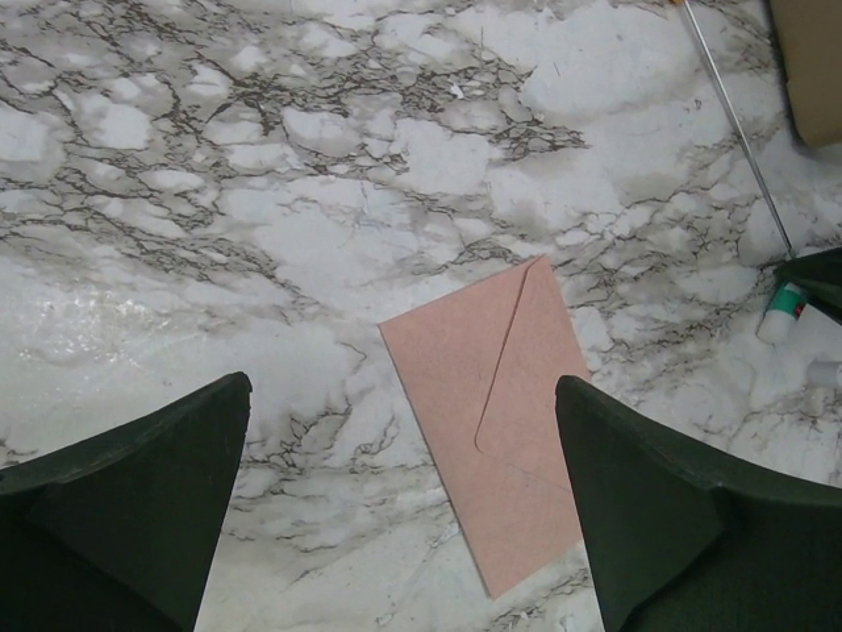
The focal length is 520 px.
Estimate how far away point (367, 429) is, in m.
0.266
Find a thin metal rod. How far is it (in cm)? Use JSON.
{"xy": [708, 58], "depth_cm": 36.2}
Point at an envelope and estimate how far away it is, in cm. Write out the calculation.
Pixel: (480, 356)
Endpoints: (462, 290), (568, 548)
Size in the image = sqrt((568 - 462)^2 + (548 - 290)^2) = 279 px
Physical size ≈ 16.4 cm
Distance = focal length * physical size / size in the image = 520 * 16.4 / 279 = 30.6 cm
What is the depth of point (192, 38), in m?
0.246
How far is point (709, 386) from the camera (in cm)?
34.8
